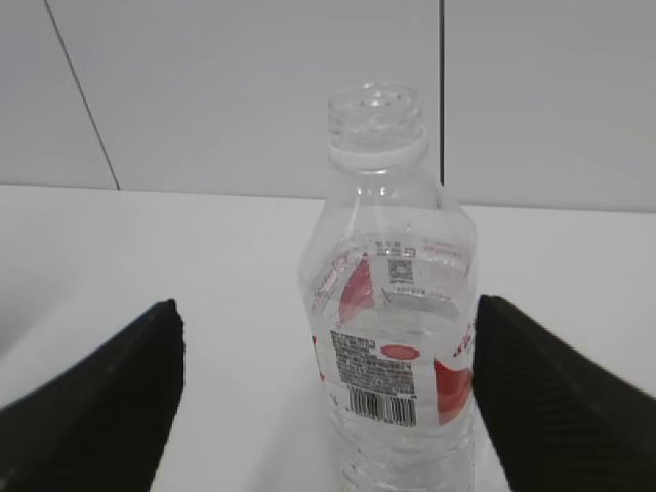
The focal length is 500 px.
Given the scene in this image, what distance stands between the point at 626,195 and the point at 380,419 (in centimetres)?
35.5

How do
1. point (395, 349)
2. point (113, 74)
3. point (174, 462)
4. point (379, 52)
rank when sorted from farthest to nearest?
point (113, 74) > point (379, 52) > point (174, 462) > point (395, 349)

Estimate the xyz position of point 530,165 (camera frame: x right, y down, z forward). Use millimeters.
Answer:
(176, -54, 445)

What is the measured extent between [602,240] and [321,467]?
290mm

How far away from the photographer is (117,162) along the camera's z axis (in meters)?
0.587

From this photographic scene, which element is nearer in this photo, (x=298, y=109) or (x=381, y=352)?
(x=381, y=352)

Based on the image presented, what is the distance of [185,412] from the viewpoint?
0.327 metres

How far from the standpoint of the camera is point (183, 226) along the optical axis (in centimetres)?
52.4

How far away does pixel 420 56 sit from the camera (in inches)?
16.39

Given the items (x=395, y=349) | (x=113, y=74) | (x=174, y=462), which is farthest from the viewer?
(x=113, y=74)

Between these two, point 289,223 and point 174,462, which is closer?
point 174,462

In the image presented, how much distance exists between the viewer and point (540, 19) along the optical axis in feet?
1.237

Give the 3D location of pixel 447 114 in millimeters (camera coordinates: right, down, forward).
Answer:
(102, -99, 440)

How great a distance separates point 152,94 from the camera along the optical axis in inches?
20.35

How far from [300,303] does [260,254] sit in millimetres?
84

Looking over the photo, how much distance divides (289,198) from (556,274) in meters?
0.273

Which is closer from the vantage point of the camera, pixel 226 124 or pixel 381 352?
pixel 381 352

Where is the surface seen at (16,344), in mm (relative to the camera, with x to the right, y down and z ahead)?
(-251, 94, 406)

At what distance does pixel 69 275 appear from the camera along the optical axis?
1.570 feet

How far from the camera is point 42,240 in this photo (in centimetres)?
53.9

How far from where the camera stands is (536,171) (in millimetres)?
446

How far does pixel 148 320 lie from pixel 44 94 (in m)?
0.561
